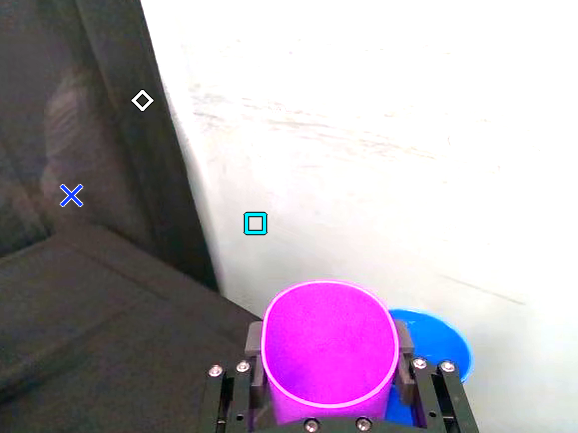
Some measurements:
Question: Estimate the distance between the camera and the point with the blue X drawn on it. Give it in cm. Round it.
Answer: 77 cm

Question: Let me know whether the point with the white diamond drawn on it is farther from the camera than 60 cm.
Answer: yep

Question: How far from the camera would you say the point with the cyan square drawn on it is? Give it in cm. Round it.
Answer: 91 cm

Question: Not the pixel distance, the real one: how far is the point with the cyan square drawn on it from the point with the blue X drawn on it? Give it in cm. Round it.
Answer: 38 cm

